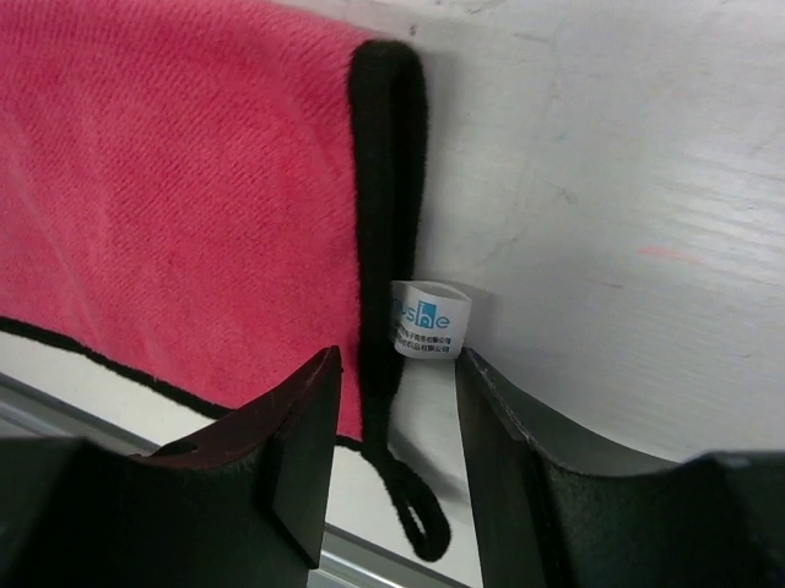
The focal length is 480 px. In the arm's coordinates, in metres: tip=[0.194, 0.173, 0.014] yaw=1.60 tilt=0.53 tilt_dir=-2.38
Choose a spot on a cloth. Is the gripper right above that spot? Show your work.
Cloth: pixel (214, 158)
Where the gripper would land: (397, 359)
Gap right in the picture: about -0.055 m
Gap up in the picture: about 0.058 m
Picture right, in the arm's axes = (cos(yaw), sin(yaw)) = (cos(1.60), sin(1.60)) = (-0.029, 1.000)
Picture up, in the arm's axes = (-sin(yaw), cos(yaw)) = (-1.000, -0.029)
Move = gap right * picture right + gap up * picture up = -0.055 * (-0.029, 1.000) + 0.058 * (-1.000, -0.029) = (-0.056, -0.057) m
Goal = tip + move = (0.194, 0.173) + (-0.056, -0.057) = (0.138, 0.116) m
Length of the move = sqrt((-0.056)^2 + (-0.057)^2) = 0.080 m
Lined up (within 0.02 m)? 0.080 >= 0.02, so no
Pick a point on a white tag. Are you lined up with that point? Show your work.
White tag: pixel (432, 311)
Where the gripper would land: (397, 359)
Gap right in the picture: about 0.012 m
Gap up in the picture: about 0.021 m
Picture right, in the arm's axes = (cos(yaw), sin(yaw)) = (cos(1.60), sin(1.60)) = (-0.029, 1.000)
Picture up, in the arm's axes = (-sin(yaw), cos(yaw)) = (-1.000, -0.029)
Move = gap right * picture right + gap up * picture up = 0.012 * (-0.029, 1.000) + 0.021 * (-1.000, -0.029) = (-0.021, 0.011) m
Goal = tip + move = (0.194, 0.173) + (-0.021, 0.011) = (0.173, 0.184) m
Length of the move = sqrt((-0.021)^2 + 0.011^2) = 0.024 m
Lined up (within 0.02 m)? 0.024 >= 0.02, so no
